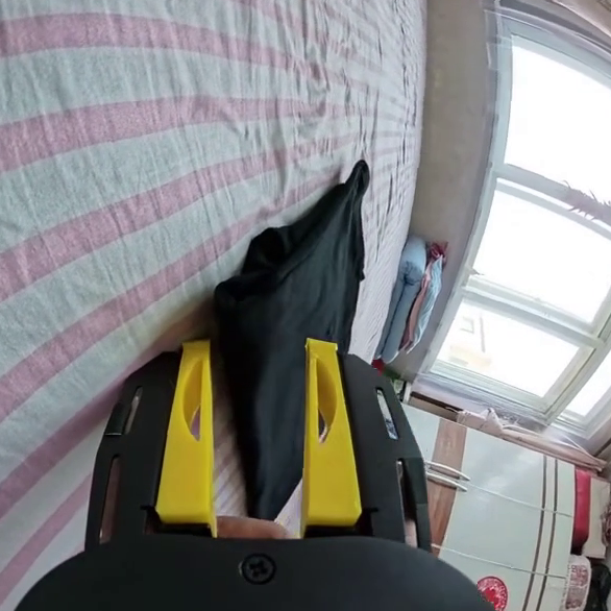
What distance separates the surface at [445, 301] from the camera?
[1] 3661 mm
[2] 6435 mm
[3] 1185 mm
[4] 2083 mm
4
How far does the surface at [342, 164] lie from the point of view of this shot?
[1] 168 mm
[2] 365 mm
2
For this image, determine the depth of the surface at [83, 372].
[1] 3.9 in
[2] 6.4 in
1
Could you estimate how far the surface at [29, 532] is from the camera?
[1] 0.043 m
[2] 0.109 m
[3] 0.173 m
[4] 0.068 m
4
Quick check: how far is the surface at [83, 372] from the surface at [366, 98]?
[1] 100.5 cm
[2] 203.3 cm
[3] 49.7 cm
3
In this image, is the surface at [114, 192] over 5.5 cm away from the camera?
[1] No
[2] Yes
2
